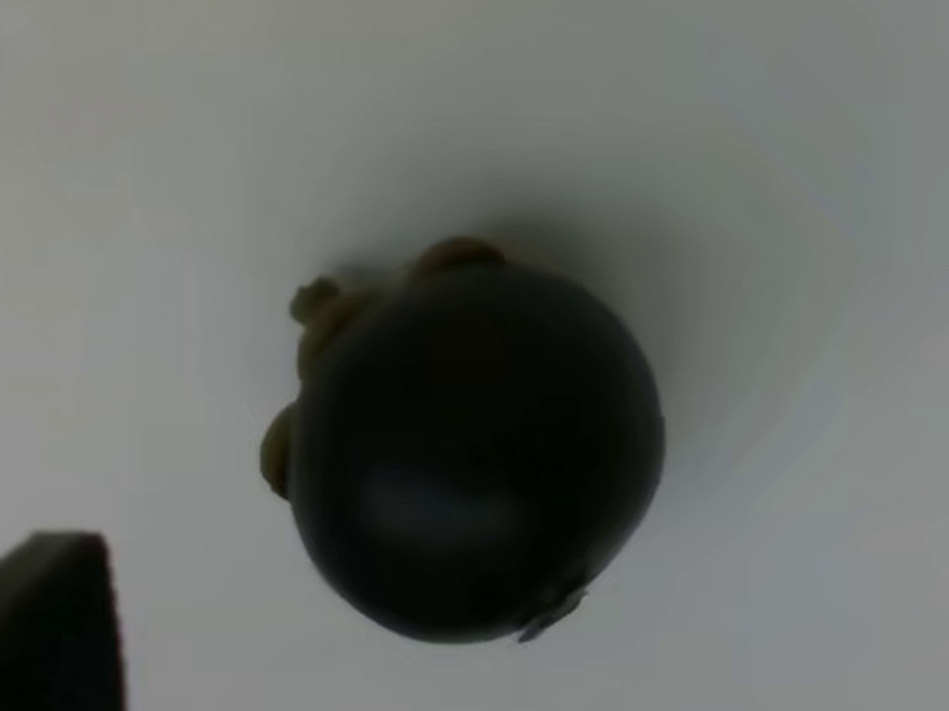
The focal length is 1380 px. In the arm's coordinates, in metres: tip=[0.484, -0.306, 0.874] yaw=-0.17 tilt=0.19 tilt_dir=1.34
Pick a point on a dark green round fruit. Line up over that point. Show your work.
Dark green round fruit: at (477, 452)
Going straight down, the gripper lands at: (576, 294)
Error right in the picture ~ -0.016 m
Error up in the picture ~ -0.020 m
Picture right, in the arm's axes = (cos(yaw), sin(yaw)) = (cos(-0.17), sin(-0.17)) = (0.986, -0.169)
Picture up, in the arm's axes = (-sin(yaw), cos(yaw)) = (0.169, 0.986)
Move = error right * picture right + error up * picture up = -0.016 * (0.986, -0.169) + (-0.020) * (0.169, 0.986) = (-0.019, -0.017) m
Target = tip + move = (0.484, -0.306) + (-0.019, -0.017) = (0.465, -0.323) m
Distance to move = sqrt((-0.019)**2 + (-0.017)**2) = 0.025 m
Already lined up (within 0.02 m)? 0.025 >= 0.02, so no
